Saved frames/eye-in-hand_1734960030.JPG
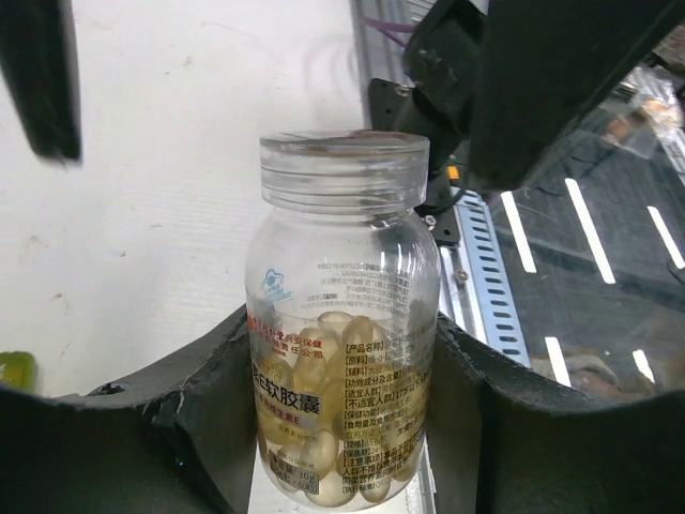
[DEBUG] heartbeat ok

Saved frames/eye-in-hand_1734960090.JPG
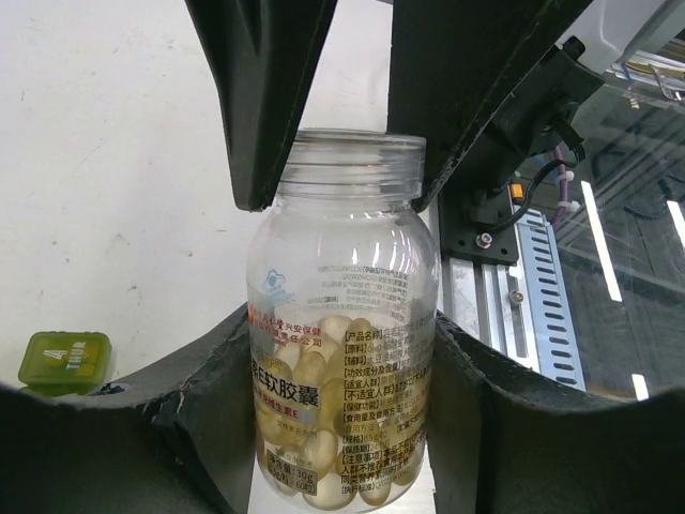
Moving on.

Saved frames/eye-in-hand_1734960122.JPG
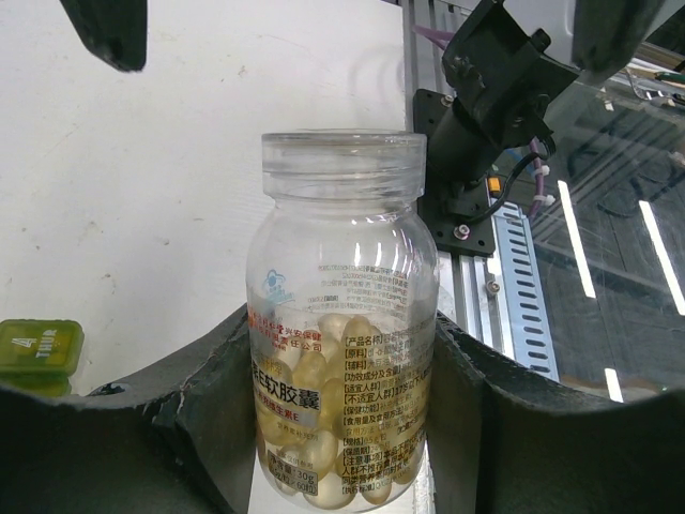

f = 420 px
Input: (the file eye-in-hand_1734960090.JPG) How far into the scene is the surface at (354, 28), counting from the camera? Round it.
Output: roughly 0.48 meters
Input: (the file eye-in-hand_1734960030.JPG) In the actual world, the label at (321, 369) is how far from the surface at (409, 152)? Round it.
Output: roughly 0.05 meters
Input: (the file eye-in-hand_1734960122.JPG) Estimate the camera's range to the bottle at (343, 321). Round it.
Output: roughly 0.09 meters
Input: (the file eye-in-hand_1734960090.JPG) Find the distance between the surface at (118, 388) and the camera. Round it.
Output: roughly 0.07 meters
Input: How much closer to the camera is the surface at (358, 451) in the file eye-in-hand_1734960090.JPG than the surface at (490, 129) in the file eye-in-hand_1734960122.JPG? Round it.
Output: 0.21 meters
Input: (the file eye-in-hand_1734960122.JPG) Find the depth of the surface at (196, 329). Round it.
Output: roughly 0.27 meters
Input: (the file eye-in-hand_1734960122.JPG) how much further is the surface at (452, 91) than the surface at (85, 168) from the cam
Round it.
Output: roughly 0.17 meters
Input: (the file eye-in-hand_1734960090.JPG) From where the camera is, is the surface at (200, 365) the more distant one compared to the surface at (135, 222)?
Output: no
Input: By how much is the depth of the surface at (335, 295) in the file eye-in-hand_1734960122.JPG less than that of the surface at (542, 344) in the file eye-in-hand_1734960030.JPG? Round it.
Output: 0.27 meters
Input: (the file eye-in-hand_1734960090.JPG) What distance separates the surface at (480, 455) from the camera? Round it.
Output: roughly 0.07 meters
